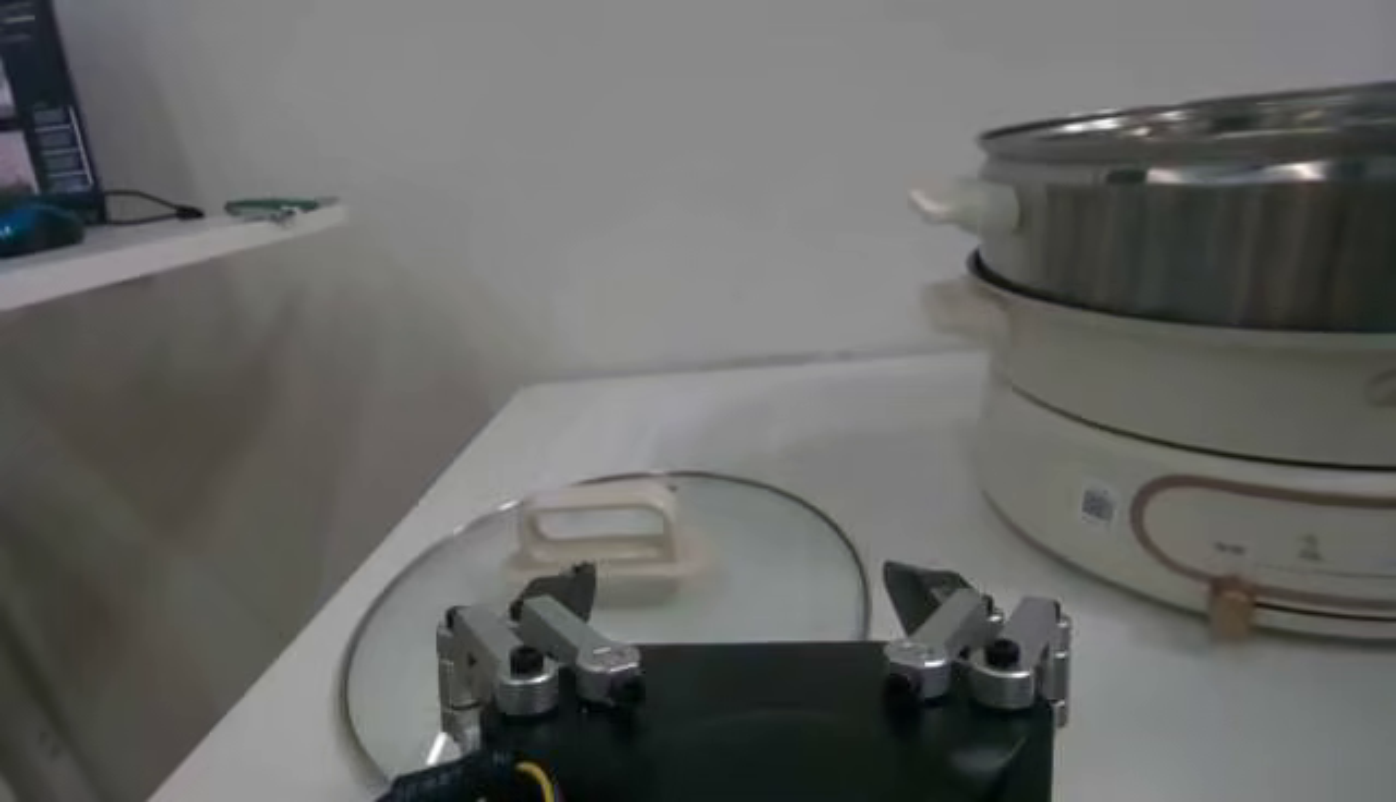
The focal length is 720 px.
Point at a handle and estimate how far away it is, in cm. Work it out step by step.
Location: (642, 493)
Edges: (597, 485), (599, 561)
Span in pixels = √((599 - 597)² + (561 - 485)²) = 76 px
True span ≈ 4.2 cm
Depth = focal length · true span / span in pixels = 720 · 4.2 / 76 = 39.8 cm
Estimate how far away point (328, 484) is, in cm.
86.0
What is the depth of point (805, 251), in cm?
70.1
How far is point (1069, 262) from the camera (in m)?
0.33
